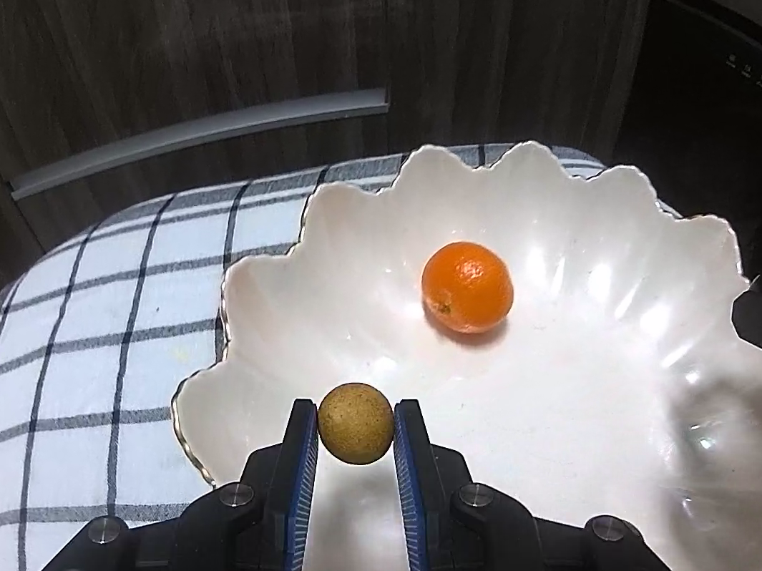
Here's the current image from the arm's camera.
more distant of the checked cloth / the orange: the checked cloth
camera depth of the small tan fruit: 0.112 m
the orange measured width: 0.045 m
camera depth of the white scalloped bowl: 0.213 m
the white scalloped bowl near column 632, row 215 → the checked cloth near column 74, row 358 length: 0.343 m
